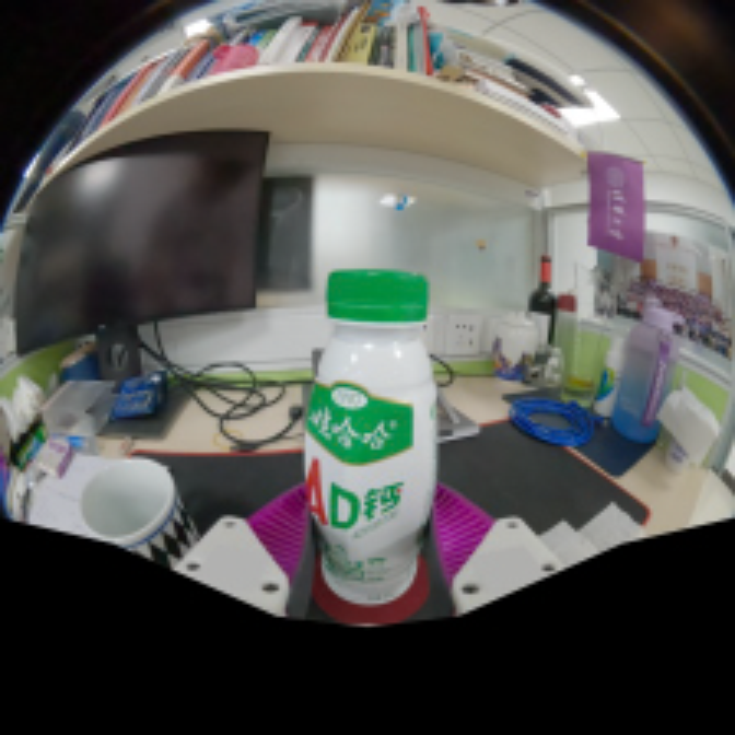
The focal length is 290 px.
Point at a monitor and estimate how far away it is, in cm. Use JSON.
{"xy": [155, 228], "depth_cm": 30.2}
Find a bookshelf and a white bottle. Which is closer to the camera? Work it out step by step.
Bookshelf: pixel (487, 139), depth ≈ 34.6 cm
White bottle: pixel (372, 418), depth ≈ 9.8 cm
Compare the depths: 9.8 < 34.6
Answer: white bottle
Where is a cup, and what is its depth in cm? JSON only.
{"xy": [146, 497], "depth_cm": 13.5}
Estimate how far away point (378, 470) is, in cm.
10.0
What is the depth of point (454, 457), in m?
0.316
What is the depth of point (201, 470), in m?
0.266
